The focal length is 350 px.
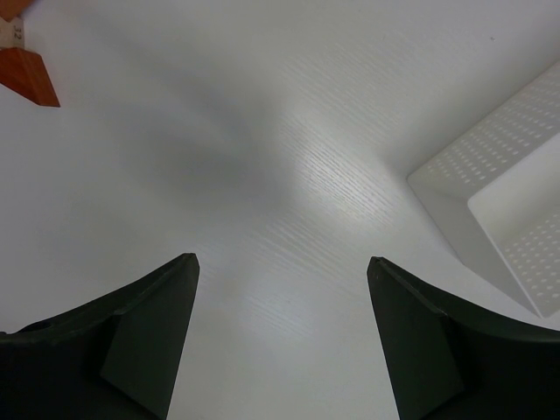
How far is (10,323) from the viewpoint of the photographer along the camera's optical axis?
32.8 cm

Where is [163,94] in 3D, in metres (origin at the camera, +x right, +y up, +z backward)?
(-0.103, 0.100, -0.287)

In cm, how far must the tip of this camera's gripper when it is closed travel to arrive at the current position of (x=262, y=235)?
17.7

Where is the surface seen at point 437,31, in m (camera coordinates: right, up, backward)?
(0.129, 0.156, -0.290)

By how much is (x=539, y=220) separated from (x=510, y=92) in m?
0.130

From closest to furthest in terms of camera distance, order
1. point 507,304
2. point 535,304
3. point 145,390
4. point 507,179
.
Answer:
point 145,390
point 535,304
point 507,179
point 507,304

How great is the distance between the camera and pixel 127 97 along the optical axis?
11.26 inches

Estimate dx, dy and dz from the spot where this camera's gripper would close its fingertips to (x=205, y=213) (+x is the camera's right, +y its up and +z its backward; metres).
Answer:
(-0.072, 0.023, -0.167)

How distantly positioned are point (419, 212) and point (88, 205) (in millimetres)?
306

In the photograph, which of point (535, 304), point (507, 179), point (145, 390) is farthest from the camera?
point (507, 179)

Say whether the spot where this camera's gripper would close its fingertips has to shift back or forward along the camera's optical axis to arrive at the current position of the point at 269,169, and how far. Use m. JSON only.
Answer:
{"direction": "forward", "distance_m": 0.161}

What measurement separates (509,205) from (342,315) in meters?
0.198

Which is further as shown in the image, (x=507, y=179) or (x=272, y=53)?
(x=507, y=179)

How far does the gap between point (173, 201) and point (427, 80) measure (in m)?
0.250

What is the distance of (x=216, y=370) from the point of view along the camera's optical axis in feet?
1.176

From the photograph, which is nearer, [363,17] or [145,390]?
[145,390]

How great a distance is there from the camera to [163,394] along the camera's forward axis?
0.356 feet

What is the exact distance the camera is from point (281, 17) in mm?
279

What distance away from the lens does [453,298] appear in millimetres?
95

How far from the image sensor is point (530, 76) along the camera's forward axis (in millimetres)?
306

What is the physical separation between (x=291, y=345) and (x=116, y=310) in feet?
0.976

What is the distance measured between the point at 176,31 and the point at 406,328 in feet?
0.921

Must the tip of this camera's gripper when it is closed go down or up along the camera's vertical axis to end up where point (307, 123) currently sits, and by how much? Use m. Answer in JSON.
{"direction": "up", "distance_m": 0.101}

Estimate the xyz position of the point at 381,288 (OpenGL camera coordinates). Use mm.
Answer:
(35, -27, -127)

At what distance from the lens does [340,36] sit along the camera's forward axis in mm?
286

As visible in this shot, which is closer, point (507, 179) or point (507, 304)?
point (507, 179)

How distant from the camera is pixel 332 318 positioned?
35.3 centimetres
